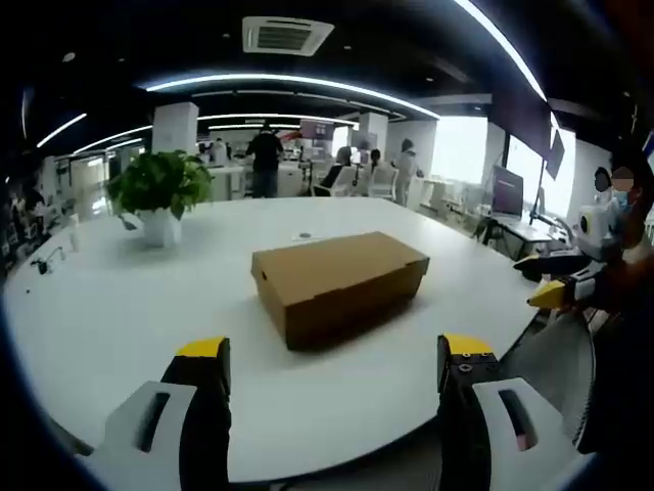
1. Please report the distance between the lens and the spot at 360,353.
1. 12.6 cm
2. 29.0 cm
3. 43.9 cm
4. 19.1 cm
2.
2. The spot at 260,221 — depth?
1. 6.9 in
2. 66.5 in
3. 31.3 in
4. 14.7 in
3.
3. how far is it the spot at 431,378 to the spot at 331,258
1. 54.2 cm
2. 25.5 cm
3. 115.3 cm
2.
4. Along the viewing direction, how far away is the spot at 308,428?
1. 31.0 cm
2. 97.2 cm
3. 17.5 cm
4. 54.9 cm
3.
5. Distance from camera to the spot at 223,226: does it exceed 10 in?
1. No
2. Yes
2.
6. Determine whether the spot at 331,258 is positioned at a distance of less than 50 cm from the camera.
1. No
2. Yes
2.
